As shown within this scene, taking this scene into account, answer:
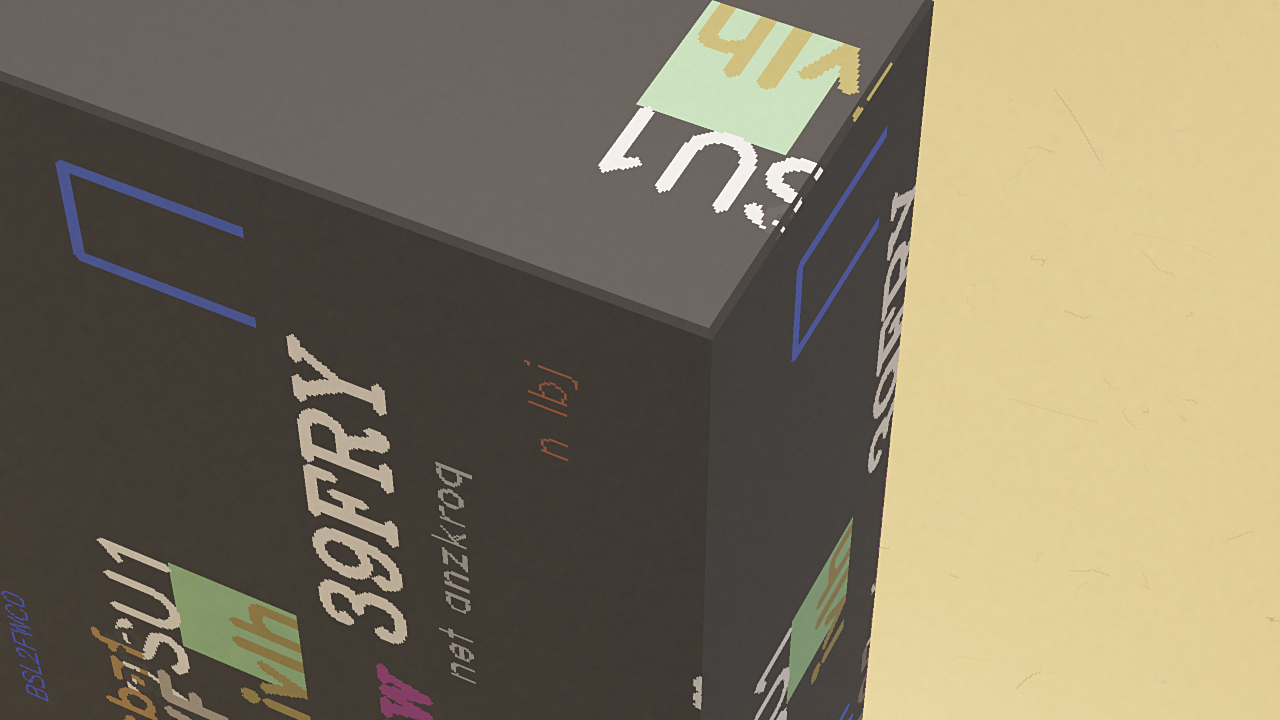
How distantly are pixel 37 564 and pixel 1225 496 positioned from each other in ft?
0.848

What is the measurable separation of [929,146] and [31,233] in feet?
1.047

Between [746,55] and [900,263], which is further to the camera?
[900,263]

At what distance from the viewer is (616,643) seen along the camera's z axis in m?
0.371

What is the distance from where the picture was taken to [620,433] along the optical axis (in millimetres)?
340

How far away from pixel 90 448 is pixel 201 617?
0.032 meters

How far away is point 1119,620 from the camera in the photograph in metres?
0.565

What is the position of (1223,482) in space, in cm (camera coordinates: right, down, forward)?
(11.6, 2.4, 58.8)

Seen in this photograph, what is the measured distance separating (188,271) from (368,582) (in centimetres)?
5.3

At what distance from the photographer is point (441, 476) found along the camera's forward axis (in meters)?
0.363

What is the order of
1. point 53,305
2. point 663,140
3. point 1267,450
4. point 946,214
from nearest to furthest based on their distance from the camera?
point 663,140 < point 53,305 < point 1267,450 < point 946,214

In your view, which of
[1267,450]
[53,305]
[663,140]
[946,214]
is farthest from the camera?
[946,214]

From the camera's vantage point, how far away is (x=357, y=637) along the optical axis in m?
0.399

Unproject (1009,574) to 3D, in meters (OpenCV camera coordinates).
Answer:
(0.072, 0.042, 0.572)

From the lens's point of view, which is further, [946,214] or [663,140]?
[946,214]

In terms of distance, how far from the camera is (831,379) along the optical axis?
0.376 metres

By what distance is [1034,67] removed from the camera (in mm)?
671

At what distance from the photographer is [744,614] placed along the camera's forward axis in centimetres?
37.6

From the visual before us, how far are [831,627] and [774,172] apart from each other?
0.353ft

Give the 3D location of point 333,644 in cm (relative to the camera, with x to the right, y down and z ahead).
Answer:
(-4.2, 3.9, 40.3)

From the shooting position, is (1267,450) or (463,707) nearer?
(463,707)

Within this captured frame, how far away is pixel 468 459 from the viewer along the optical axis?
0.358 m

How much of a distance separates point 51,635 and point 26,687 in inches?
0.77
